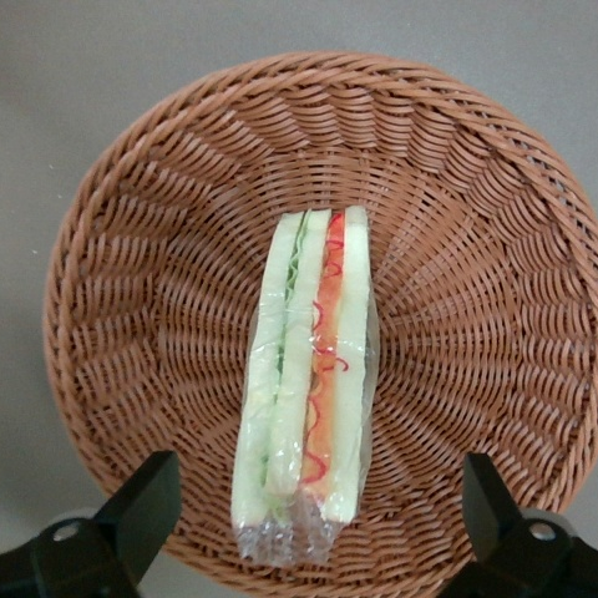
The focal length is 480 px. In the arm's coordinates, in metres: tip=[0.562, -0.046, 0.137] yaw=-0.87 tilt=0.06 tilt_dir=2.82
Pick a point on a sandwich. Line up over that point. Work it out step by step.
Sandwich: pixel (313, 363)
Where the gripper would land: (332, 427)
Gap right in the picture: about -0.009 m
Gap up in the picture: about 0.021 m
Picture right, in the arm's axes = (cos(yaw), sin(yaw)) = (cos(-0.87), sin(-0.87)) = (0.645, -0.764)
Picture up, in the arm's axes = (-sin(yaw), cos(yaw)) = (0.764, 0.645)
Move = gap right * picture right + gap up * picture up = -0.009 * (0.645, -0.764) + 0.021 * (0.764, 0.645) = (0.010, 0.020) m
New position = tip + move = (0.562, -0.046) + (0.010, 0.020) = (0.572, -0.026) m
Distance to move = sqrt(0.010^2 + 0.020^2) = 0.022 m
Already lined up (within 0.02 m)? 0.022 >= 0.02, so no
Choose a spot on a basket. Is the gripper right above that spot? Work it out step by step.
Basket: pixel (495, 251)
Where the gripper would land: (332, 427)
Gap right in the picture: about 0.083 m
Gap up in the picture: about 0.060 m
Picture right, in the arm's axes = (cos(yaw), sin(yaw)) = (cos(-0.87), sin(-0.87)) = (0.645, -0.764)
Picture up, in the arm's axes = (-sin(yaw), cos(yaw)) = (0.764, 0.645)
Move = gap right * picture right + gap up * picture up = 0.083 * (0.645, -0.764) + 0.060 * (0.764, 0.645) = (0.099, -0.025) m
New position = tip + move = (0.562, -0.046) + (0.099, -0.025) = (0.661, -0.071) m
Distance to move = sqrt(0.099^2 + (-0.025)^2) = 0.102 m
Lined up (within 0.02 m)? 0.102 >= 0.02, so no
